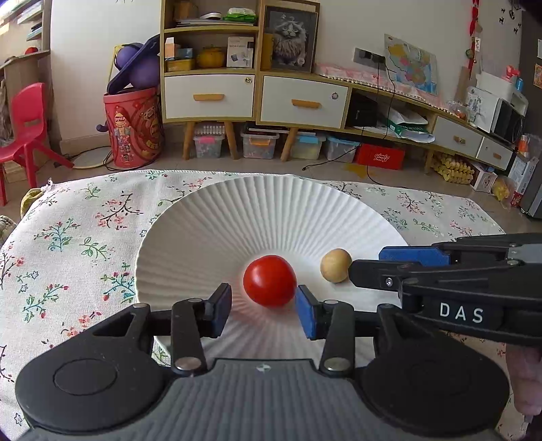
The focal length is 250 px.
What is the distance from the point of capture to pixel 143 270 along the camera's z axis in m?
0.149

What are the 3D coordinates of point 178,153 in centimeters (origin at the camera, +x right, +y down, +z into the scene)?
(-39.8, -36.6, 109.7)

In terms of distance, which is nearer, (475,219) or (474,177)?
(475,219)

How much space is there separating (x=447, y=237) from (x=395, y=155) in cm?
106.3

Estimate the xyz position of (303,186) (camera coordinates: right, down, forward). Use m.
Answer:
(0.039, -0.046, 0.249)

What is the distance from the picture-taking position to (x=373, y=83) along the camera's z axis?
2.959 feet

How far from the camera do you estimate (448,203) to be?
36.4cm

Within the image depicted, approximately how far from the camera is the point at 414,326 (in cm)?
7.6

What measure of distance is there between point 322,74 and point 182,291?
3.636ft

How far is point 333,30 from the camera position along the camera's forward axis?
2.965 feet

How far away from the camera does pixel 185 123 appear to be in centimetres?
95.6

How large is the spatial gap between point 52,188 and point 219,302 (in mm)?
331

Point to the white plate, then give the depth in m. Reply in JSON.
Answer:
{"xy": [203, 224], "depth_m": 0.208}

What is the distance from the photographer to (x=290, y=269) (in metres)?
0.171

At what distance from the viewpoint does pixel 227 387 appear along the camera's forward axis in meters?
0.052

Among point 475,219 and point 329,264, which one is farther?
point 475,219

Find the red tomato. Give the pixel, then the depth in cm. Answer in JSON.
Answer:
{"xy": [270, 281], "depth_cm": 16.4}

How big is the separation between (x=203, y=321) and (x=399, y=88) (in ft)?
4.230

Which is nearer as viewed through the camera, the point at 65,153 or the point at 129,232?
the point at 129,232
